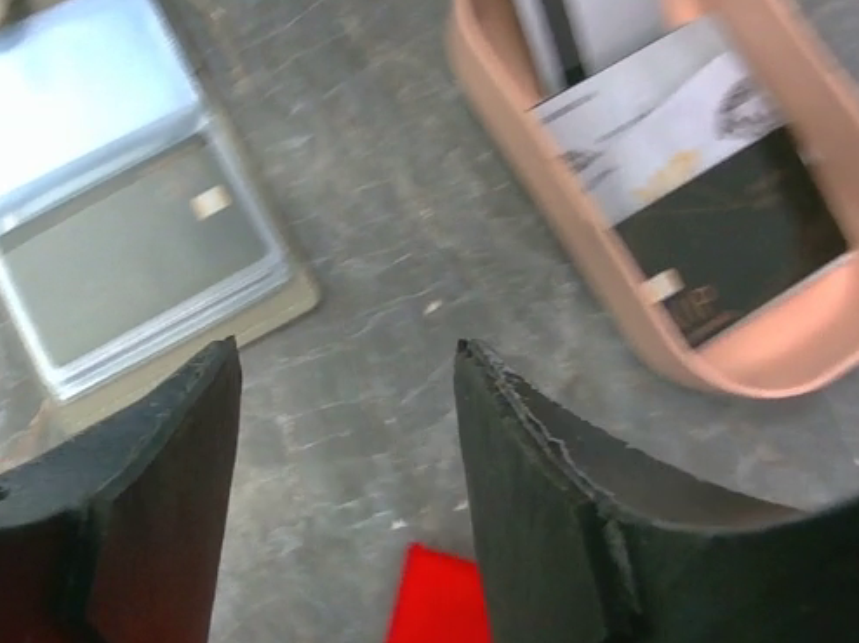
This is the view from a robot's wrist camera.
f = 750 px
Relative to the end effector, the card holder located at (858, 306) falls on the right.
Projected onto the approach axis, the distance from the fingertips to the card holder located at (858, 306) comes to 0.074 m.
